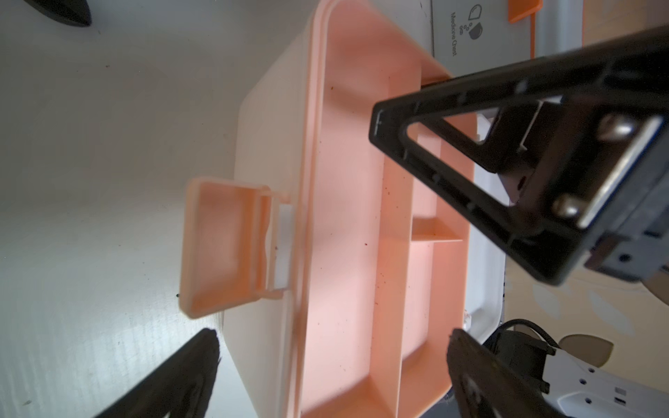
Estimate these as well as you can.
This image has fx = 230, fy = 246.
* **distance camera to the spot at pixel column 564, row 275 (meters):** 0.08
* **depth to the spot at pixel column 398, row 160 (meters):** 0.11
* **sensor-to-spot at pixel column 207, row 213 distance (meters):** 0.08
